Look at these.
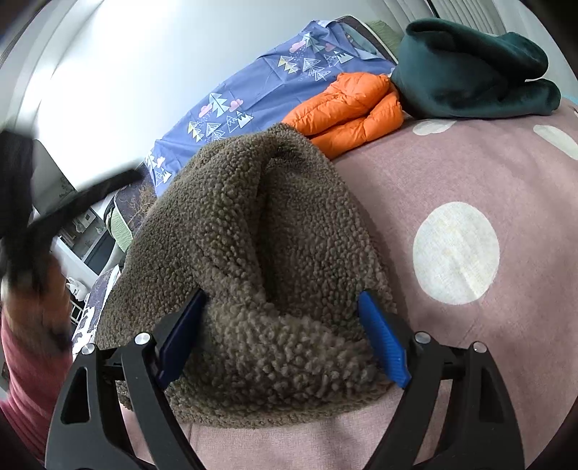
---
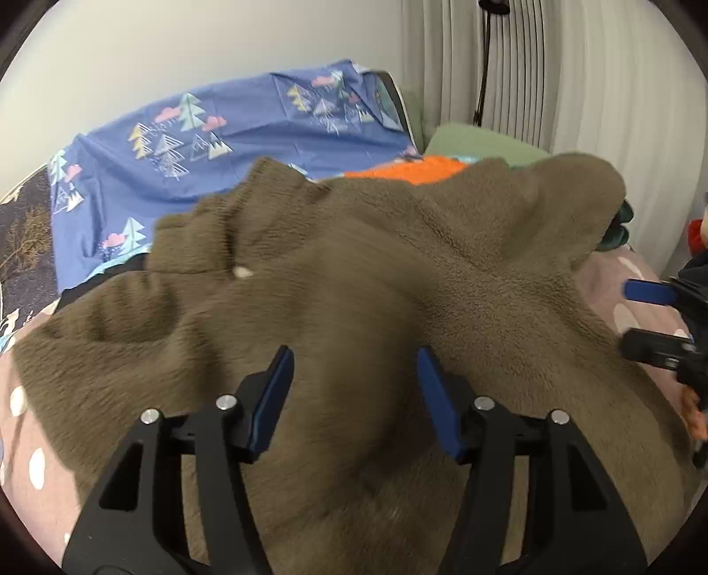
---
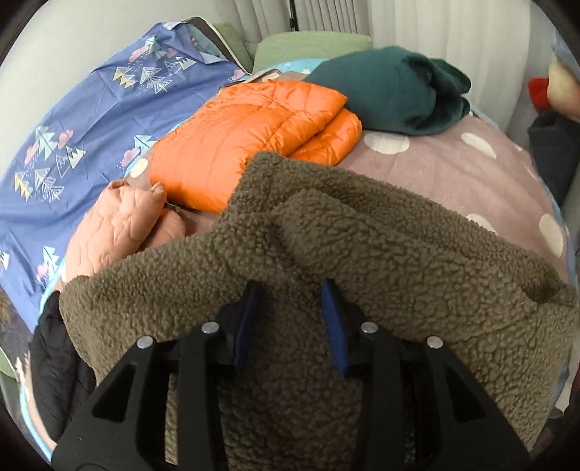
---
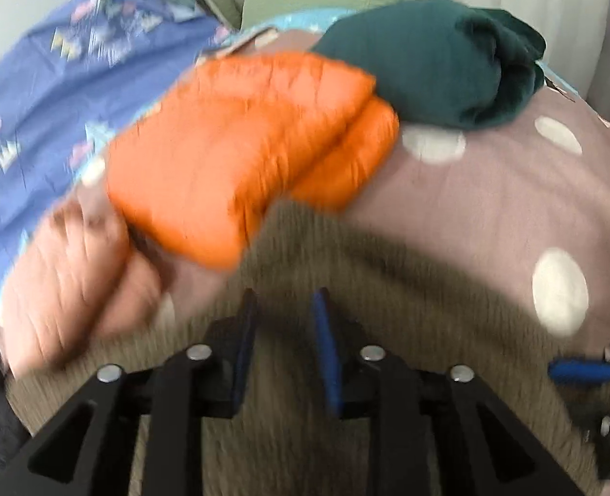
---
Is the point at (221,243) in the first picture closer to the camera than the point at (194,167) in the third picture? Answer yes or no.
Yes.

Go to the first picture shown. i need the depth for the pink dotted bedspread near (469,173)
14.1 centimeters.

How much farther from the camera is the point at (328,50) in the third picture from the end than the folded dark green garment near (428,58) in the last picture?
70.6 centimeters.

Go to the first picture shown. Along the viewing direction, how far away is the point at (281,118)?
95.1 centimeters.

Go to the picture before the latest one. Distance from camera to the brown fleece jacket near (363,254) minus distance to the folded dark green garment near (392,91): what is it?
-11.3 centimeters.

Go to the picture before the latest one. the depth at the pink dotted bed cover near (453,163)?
22.5 centimeters.

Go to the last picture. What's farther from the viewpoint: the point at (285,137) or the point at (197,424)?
The point at (285,137).

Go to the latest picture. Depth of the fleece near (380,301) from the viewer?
14.6 centimeters.

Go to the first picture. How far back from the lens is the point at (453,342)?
9.2 centimeters.

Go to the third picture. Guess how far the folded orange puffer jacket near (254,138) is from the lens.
21.7 centimeters.

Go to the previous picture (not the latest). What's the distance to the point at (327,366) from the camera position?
9.2 centimeters.

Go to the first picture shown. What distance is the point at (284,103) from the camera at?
92.6 centimeters.

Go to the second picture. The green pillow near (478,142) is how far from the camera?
94.4 centimeters.

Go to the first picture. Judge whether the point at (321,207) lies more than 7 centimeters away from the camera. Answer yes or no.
Yes.

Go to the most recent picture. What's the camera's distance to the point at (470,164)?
24.1 centimeters.

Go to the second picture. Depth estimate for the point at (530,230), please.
27.3 centimeters.

